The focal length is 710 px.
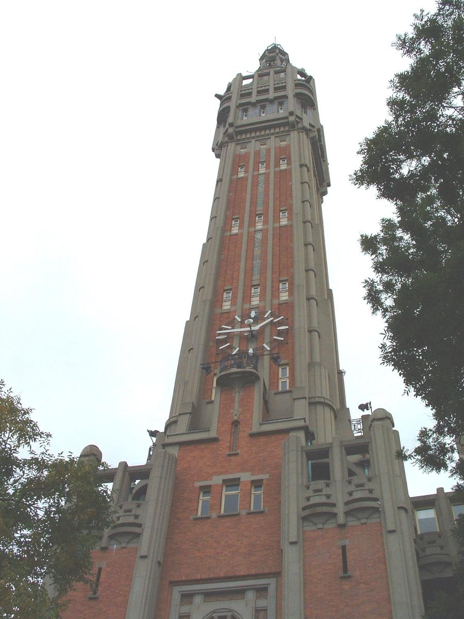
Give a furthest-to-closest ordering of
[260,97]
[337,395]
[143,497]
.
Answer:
[260,97] > [337,395] > [143,497]

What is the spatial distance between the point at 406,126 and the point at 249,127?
1685 inches

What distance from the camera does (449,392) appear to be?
67.4 feet

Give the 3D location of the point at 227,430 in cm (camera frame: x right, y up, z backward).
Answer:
(-23, -628, -3712)

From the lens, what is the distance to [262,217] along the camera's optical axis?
55406 millimetres

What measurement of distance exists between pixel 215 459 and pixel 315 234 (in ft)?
78.0

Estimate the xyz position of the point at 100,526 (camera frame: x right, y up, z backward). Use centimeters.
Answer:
(-435, -721, -2370)

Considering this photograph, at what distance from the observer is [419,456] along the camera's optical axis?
2122cm

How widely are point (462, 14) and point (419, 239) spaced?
8789 mm

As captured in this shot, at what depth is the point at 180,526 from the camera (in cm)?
3347

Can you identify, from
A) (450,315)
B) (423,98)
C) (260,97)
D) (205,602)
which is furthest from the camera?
(260,97)

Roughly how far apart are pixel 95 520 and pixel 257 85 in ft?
186

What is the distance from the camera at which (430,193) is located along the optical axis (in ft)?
79.6

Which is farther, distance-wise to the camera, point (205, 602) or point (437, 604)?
point (205, 602)

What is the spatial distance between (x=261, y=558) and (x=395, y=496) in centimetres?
643

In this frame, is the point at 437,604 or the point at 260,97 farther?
the point at 260,97

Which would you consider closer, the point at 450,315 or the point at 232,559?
the point at 450,315

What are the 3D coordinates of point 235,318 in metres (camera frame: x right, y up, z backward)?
(0.25, -0.55, -45.94)

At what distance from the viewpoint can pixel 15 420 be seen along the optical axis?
22.2 meters

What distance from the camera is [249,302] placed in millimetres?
47844

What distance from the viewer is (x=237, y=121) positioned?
66.9 metres

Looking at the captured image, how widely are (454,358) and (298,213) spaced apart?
34152 millimetres

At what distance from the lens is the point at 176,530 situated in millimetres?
33344
